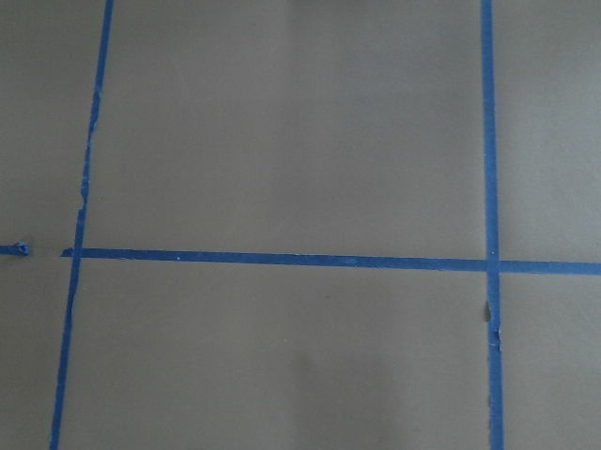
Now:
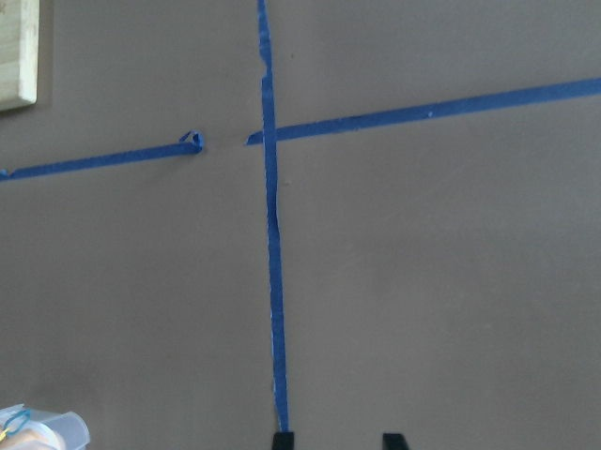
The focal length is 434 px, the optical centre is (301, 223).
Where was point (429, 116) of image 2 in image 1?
[177, 259]
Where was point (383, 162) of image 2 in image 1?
[146, 285]
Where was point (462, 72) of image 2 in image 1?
[201, 234]
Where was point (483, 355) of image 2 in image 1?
[184, 427]
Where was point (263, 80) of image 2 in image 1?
[79, 211]
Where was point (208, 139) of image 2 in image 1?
[34, 247]
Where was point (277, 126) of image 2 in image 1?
[83, 246]
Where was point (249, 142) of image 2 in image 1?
[62, 255]
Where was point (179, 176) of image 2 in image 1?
[10, 271]
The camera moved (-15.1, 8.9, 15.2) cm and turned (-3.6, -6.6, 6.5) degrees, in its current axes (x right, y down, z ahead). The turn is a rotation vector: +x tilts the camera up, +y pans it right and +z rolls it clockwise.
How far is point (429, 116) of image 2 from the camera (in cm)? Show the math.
Match in image 1: (177, 259)
Lens distortion: small
Without the rotation = (177, 259) rotated by (3.6, 6.6, -6.5) degrees = (233, 242)
Parallax in x = 233 − 429 = -196 px
Pixels from centre = 233 − 301 = -68 px
Depth = (focal length × move right − pixels from centre × move ahead) / parallax = (434 × (-15.1) − (-68) × 15.2) / (-196) = (-6553.4 − (-1033.6)) / (-196) = -5519.8 / (-196) = 28.2 cm
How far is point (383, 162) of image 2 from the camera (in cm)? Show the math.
Match in image 1: (146, 285)
Lens distortion: small
Without the rotation = (146, 285) rotated by (3.6, 6.6, -6.5) degrees = (207, 270)
Parallax in x = 207 − 383 = -176 px
Pixels from centre = 207 − 301 = -94 px
Depth = (focal length × move right − pixels from centre × move ahead) / parallax = (434 × (-15.1) − (-94) × 15.2) / (-176) = (-6553.4 − (-1428.8)) / (-176) = -5124.6 / (-176) = 29.1 cm
